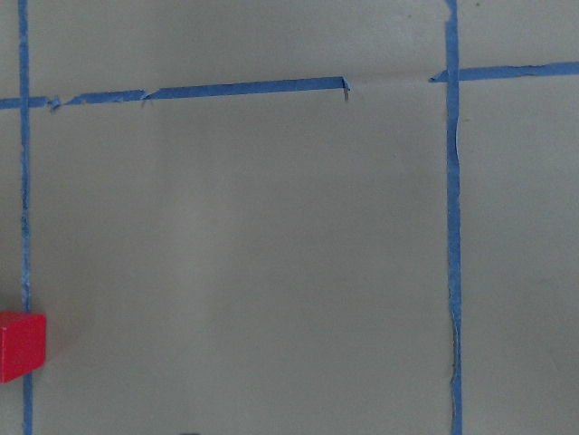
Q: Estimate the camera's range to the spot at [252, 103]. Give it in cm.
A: 37.3cm
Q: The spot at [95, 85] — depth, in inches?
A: 15.5in
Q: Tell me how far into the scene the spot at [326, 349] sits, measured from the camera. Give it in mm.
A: 364mm
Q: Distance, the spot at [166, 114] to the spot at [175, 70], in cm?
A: 4.1cm
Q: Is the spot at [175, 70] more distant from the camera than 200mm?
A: yes
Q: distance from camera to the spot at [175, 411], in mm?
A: 384mm
